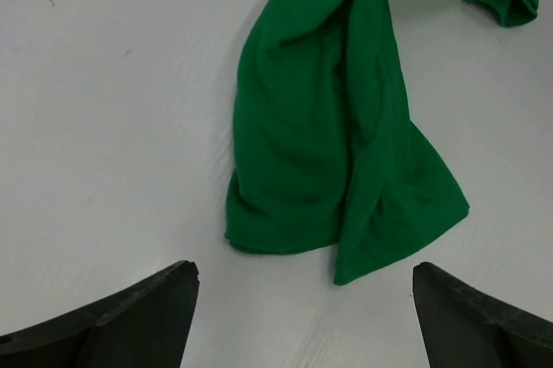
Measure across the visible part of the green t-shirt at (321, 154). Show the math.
Actual span: about 17.4 cm
Edges: (265, 6), (367, 272)
Span in pixels = sqrt((367 - 265)^2 + (272 - 6)^2) = 285 px
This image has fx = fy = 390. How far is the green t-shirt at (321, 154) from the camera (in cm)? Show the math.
Depth = focal length * actual span / span in pixels = 390 * 17.4 / 285 = 23.8 cm
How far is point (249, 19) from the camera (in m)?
0.257
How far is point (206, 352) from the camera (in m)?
0.243
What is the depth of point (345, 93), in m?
0.242
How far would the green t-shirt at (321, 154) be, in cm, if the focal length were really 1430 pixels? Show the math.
Depth = focal length * actual span / span in pixels = 1430 * 17.4 / 285 = 87.3 cm
